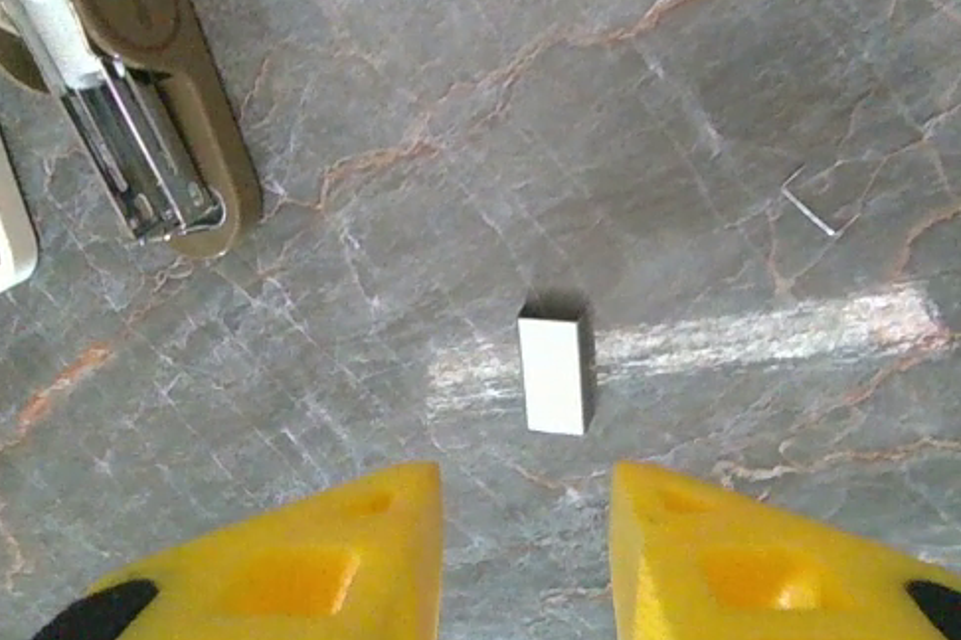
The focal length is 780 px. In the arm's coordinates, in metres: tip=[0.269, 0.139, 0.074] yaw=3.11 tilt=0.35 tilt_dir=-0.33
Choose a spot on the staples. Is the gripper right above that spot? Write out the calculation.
Staples: pixel (556, 374)
Spot straight below the gripper: (633, 292)
Gap right in the image ≈ -0.013 m
Gap up in the image ≈ -0.017 m
Image right, in the arm's axes = (cos(yaw), sin(yaw)) = (cos(3.11), sin(3.11)) = (-1.000, 0.032)
Image up, in the arm's axes = (-sin(yaw), cos(yaw)) = (-0.032, -1.000)
Move = gap right * image right + gap up * image up = -0.013 * (-1.000, 0.032) + (-0.017) * (-0.032, -1.000) = (0.014, 0.017) m
New position = tip + move = (0.269, 0.139) + (0.014, 0.017) = (0.283, 0.156) m
Distance to move = sqrt(0.014^2 + 0.017^2) = 0.022 m
Lined up (within 0.02 m)? 0.022 >= 0.02, so no
